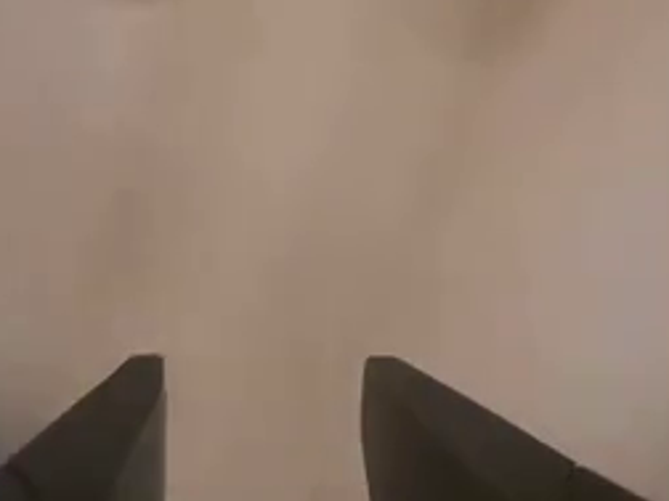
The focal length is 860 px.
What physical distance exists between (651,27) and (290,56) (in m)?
0.104

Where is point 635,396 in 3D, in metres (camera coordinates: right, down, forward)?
(0.087, 0.043, 0.270)

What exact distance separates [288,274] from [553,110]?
8.6 centimetres

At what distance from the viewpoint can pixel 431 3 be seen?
22.9 cm

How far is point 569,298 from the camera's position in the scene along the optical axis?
257 mm

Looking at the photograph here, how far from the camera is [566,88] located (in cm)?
24.7

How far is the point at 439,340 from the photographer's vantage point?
0.802ft

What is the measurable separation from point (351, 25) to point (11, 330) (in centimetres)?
11.5

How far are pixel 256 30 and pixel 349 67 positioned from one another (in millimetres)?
26

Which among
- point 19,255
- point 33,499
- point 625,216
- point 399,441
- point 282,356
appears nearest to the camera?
point 33,499

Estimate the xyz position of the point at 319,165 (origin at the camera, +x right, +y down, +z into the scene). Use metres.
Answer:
(-0.005, -0.022, 0.225)

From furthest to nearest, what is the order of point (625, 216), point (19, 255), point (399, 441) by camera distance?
point (625, 216), point (19, 255), point (399, 441)

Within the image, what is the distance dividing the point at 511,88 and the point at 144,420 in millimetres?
182

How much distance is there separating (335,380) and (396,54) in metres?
0.088

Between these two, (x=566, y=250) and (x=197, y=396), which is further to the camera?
(x=566, y=250)

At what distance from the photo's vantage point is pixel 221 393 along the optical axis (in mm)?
225

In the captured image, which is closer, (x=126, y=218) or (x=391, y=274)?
(x=126, y=218)

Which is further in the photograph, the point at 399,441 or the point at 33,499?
the point at 399,441

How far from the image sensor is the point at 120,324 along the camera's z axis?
213 mm

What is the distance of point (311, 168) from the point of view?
224 mm

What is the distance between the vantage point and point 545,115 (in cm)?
24.6

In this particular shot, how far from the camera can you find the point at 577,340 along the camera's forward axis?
26.0 cm

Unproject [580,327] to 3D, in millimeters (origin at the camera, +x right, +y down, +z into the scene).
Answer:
(69, 22, 259)
